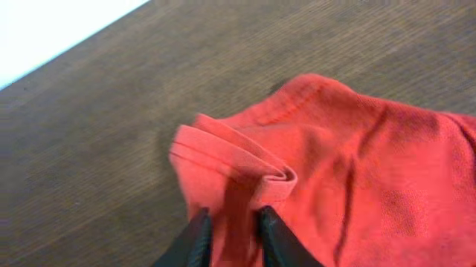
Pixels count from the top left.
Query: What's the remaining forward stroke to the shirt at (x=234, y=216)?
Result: 8 mm
